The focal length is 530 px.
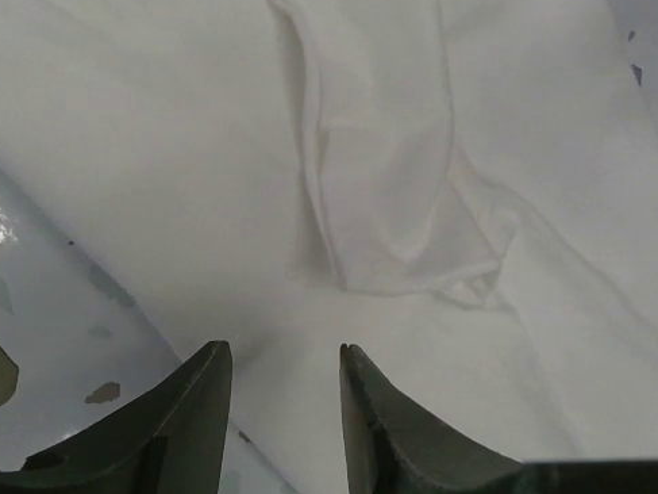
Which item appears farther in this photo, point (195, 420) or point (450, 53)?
point (450, 53)

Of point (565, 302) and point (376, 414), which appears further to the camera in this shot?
point (565, 302)

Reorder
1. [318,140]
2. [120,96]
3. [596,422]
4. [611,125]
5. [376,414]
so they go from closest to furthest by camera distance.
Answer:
1. [376,414]
2. [120,96]
3. [318,140]
4. [611,125]
5. [596,422]

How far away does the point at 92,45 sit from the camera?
15.8cm

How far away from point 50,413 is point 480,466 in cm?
14.8

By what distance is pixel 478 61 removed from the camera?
0.706ft

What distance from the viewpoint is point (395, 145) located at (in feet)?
0.667

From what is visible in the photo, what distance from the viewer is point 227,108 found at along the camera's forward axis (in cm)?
17.6

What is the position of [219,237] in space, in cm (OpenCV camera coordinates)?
(-3.8, -0.3, 18.0)

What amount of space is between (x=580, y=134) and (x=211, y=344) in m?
0.193

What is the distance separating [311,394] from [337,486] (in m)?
0.043

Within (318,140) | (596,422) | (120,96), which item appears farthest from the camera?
(596,422)

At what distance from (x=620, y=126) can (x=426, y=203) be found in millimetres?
113

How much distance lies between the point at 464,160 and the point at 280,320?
0.325 ft

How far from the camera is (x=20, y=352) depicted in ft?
0.520

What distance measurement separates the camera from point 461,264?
22.3 cm

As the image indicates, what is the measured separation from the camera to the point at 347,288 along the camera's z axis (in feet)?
0.663

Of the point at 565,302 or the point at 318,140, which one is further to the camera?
the point at 565,302

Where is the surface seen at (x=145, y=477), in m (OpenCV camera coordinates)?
(-0.025, 0.031, 0.069)

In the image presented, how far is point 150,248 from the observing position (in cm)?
17.1

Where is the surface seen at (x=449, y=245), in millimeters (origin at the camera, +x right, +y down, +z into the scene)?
(49, 0, 219)

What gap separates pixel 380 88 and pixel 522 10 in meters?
0.075

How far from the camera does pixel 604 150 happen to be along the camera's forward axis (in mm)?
249
